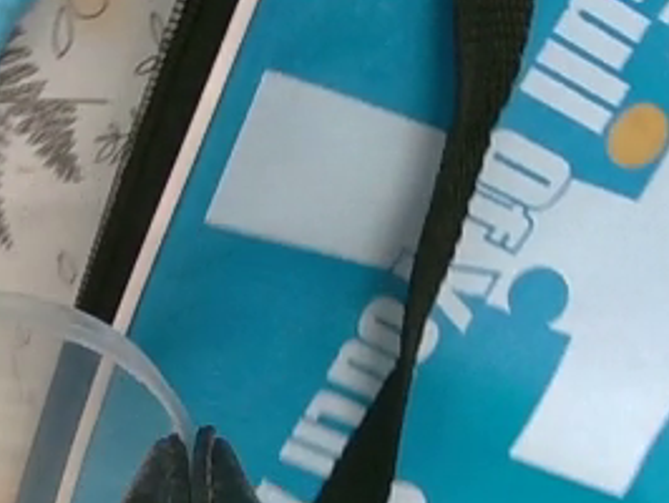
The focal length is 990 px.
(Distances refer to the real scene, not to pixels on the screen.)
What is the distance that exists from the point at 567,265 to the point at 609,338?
0.017 metres

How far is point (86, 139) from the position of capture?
18.7 cm

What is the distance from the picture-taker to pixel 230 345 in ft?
0.599

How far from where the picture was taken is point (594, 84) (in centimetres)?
18.1

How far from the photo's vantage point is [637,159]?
0.188 m

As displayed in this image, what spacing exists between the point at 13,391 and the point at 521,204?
10.4cm

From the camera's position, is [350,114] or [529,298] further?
[529,298]

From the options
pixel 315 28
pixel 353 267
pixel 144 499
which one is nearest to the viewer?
pixel 144 499

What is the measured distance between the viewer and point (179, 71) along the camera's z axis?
164 mm

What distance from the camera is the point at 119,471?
194 millimetres

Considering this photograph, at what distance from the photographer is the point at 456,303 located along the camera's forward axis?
0.191 metres

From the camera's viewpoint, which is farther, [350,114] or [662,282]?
[662,282]

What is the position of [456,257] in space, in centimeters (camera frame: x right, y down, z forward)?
(2.2, 0.2, 18.9)

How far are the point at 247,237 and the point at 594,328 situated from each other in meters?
0.070

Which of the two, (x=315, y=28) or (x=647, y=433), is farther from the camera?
(x=647, y=433)

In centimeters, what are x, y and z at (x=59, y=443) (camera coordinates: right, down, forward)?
(-5.6, 3.9, 19.4)

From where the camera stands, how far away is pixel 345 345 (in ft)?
0.625

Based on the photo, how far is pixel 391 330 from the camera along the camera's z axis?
0.629 ft

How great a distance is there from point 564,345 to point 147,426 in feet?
0.269

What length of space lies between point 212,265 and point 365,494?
0.192 ft

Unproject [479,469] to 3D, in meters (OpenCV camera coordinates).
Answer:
(0.029, 0.044, 0.202)

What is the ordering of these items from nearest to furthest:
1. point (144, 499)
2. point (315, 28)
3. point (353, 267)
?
1. point (144, 499)
2. point (315, 28)
3. point (353, 267)

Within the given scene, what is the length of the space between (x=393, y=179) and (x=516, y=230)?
27 millimetres
